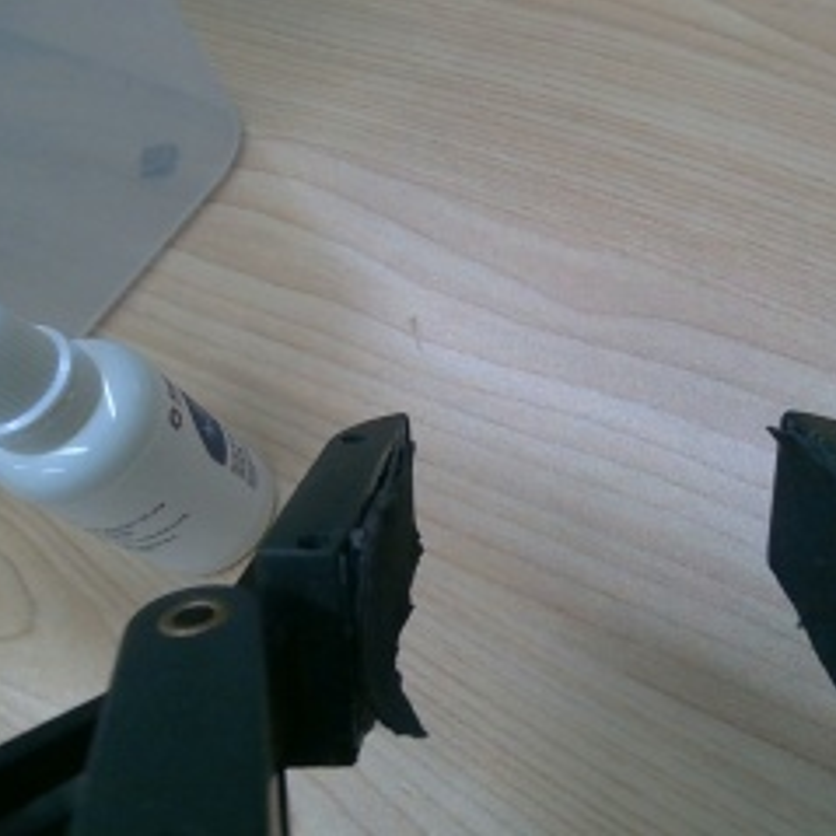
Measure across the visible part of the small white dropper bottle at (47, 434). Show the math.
Real span ≈ 2.7 cm
Edges: (18, 494), (95, 340)
Span in the image = √((95 - 18)² + (494 - 340)²) = 172 px
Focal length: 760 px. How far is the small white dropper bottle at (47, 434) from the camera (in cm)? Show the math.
Depth = focal length × real span / span in the image = 760 × 2.7 / 172 = 11.9 cm
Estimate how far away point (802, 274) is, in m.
0.17
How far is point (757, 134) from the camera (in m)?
0.20
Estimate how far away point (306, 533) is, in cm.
7.1
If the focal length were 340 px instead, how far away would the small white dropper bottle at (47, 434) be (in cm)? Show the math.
Depth = focal length × real span / span in the image = 340 × 2.7 / 172 = 5.3 cm
